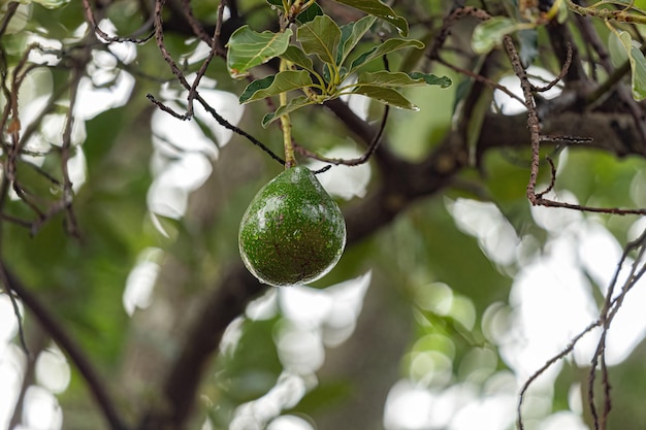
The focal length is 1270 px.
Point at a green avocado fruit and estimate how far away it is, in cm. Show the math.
Pixel: (292, 230)
Opposite edges: (276, 286), (309, 169)
Size in pixels = √((309 - 276)² + (286 - 169)²) = 122 px
True size ≈ 10.5 cm
Distance from the camera = focal length × true size / size in pixels = 1270 × 10.5 / 122 = 109.3 cm
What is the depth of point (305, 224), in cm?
109.7
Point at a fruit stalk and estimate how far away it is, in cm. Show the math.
Pixel: (287, 124)
Opposite edges: (282, 59), (289, 167)
Size in pixels = √((289 - 282)² + (167 - 59)²) = 108 px
True size ≈ 9.6 cm
Distance from the camera = focal length × true size / size in pixels = 1270 × 9.6 / 108 = 112.9 cm
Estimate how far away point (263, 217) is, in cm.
111.0
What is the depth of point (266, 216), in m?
1.107
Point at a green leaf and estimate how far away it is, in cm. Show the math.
Pixel: (401, 79)
Opposite edges: (357, 78), (450, 80)
Size in pixels = √((450 - 357)² + (80 - 78)²) = 93 px
True size ≈ 7.7 cm
Distance from the camera = focal length × true size / size in pixels = 1270 × 7.7 / 93 = 105.2 cm
